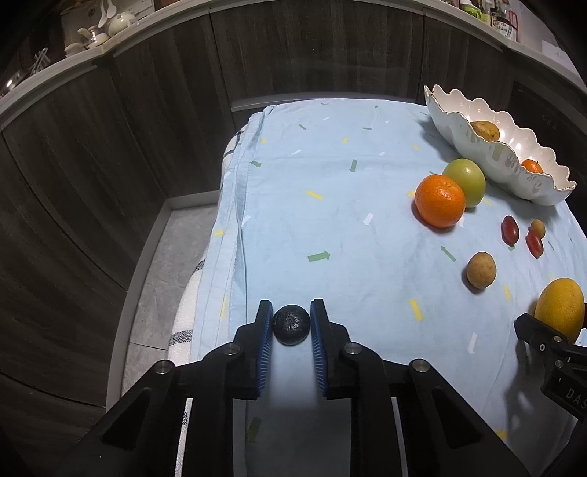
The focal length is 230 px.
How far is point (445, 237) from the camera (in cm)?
14.9
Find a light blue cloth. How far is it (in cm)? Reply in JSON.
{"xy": [330, 205], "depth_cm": 17.3}
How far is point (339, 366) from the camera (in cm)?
6.8
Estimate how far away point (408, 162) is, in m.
0.21
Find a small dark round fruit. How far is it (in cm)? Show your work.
Position in the image: (292, 325)
Endpoints: (291, 304), (291, 346)
Span in pixels = 346 - 304 = 42 px
True span: about 2.2 cm
Distance = focal length * true span / span in pixels = 230 * 2.2 / 42 = 12.0 cm
